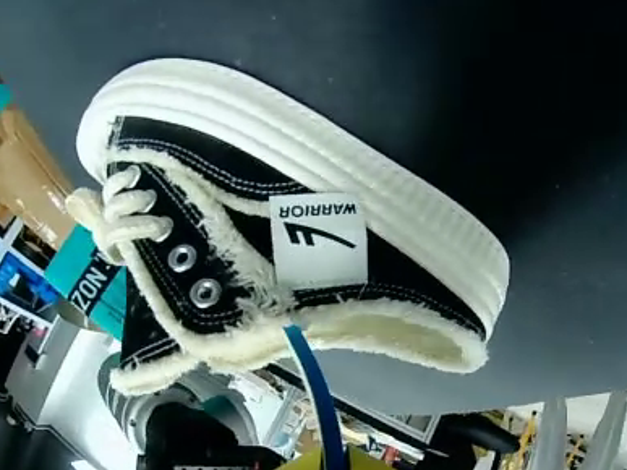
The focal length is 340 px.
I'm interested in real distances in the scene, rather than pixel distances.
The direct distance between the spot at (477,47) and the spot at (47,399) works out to 431.8 centimetres.
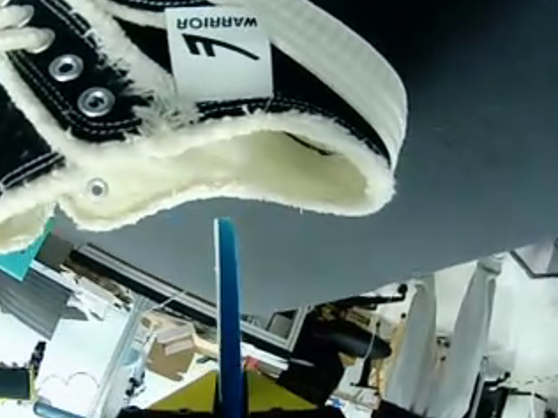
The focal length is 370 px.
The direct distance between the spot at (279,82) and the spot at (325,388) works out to 238.0 centimetres.
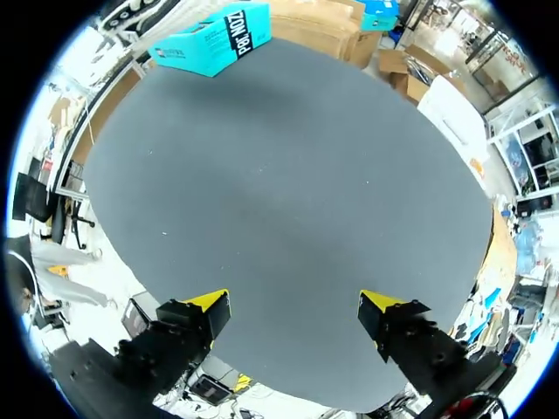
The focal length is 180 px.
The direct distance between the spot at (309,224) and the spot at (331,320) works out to 16.4 centimetres.
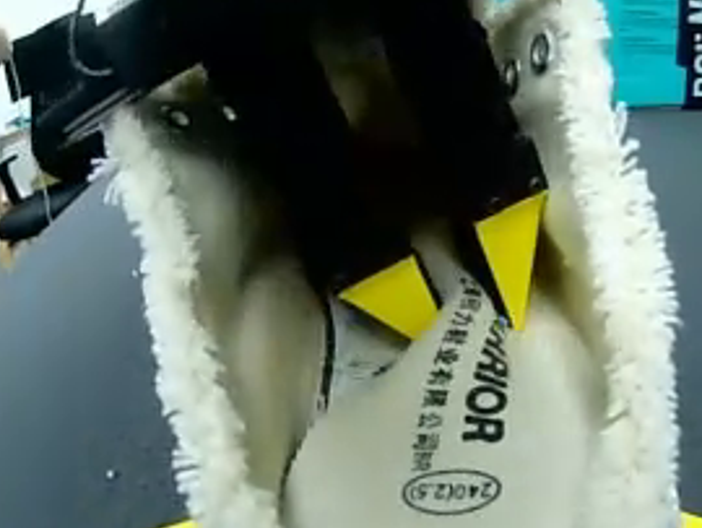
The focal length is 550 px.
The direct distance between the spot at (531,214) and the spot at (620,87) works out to 35.3 centimetres.
